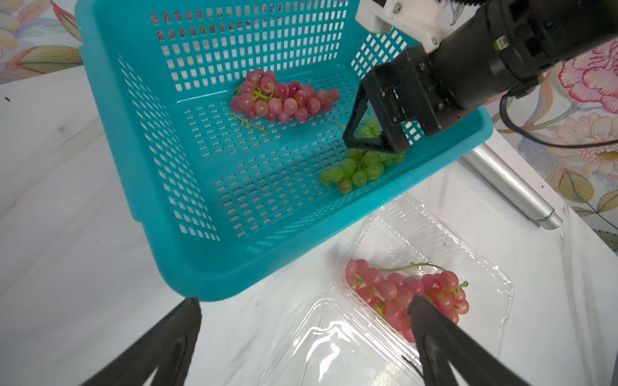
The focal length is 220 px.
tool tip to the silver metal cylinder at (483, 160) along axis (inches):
10.0
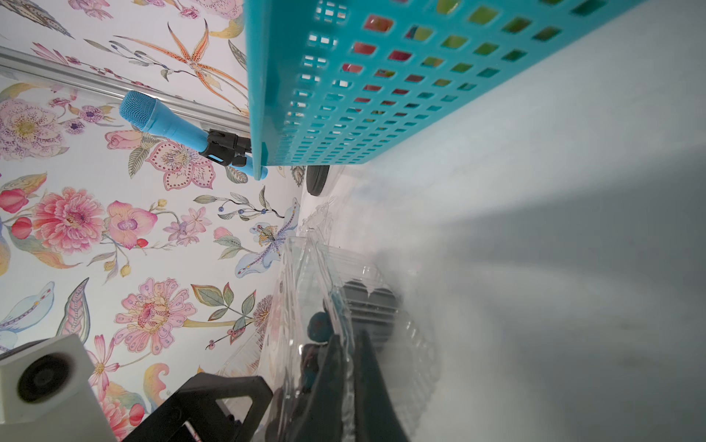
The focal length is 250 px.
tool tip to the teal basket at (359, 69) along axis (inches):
1.8
